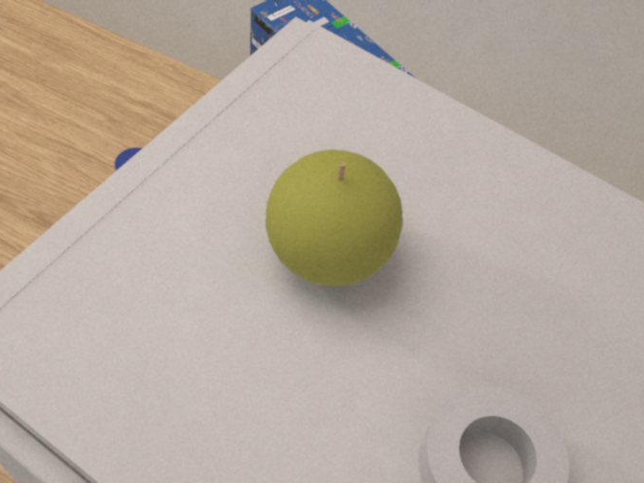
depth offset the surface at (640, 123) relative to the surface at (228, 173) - 52.9 cm
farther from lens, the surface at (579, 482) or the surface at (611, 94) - the surface at (611, 94)
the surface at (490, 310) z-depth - 37.6 cm
